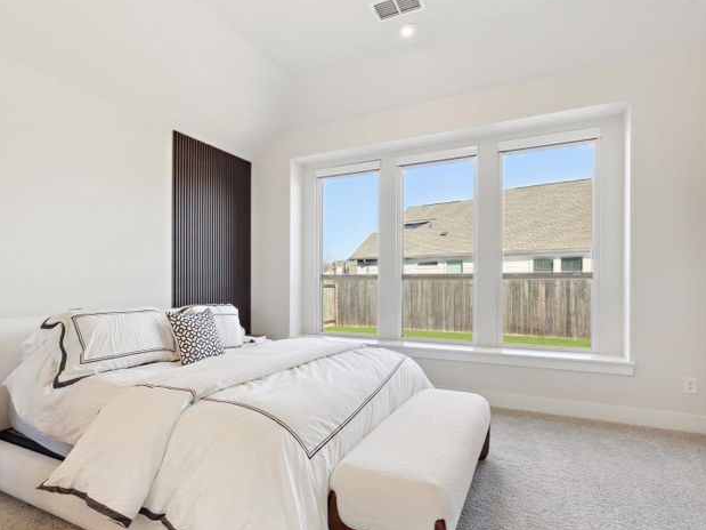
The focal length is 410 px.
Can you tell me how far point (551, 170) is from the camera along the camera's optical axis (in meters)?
3.84

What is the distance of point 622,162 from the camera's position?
11.7 ft

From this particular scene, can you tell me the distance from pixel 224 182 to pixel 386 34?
2.08m

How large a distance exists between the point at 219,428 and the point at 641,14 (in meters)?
3.80

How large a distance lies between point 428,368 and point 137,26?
3580 mm

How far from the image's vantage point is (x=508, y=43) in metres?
3.43

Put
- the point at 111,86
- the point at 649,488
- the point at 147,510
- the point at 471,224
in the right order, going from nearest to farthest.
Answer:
the point at 147,510, the point at 649,488, the point at 111,86, the point at 471,224

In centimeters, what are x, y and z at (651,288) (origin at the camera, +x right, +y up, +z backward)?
(222, -19, -319)

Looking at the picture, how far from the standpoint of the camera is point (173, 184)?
3683mm

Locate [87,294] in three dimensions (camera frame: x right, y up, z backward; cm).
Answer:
(-199, -22, -291)

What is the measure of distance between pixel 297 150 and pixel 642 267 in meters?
3.34

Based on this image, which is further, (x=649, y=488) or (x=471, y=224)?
(x=471, y=224)

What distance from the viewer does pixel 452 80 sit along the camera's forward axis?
148 inches

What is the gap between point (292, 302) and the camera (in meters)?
4.54

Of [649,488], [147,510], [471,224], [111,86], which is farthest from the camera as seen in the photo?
[471,224]

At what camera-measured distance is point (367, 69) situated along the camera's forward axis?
12.6ft

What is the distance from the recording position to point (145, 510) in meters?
1.37

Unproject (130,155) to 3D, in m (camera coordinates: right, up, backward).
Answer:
(-1.83, 0.88, -3.30)

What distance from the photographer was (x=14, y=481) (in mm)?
1831

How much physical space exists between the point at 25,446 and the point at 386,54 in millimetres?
3830

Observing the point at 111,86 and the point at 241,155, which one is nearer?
the point at 111,86

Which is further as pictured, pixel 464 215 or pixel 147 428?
pixel 464 215

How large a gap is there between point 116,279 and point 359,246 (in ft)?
8.06
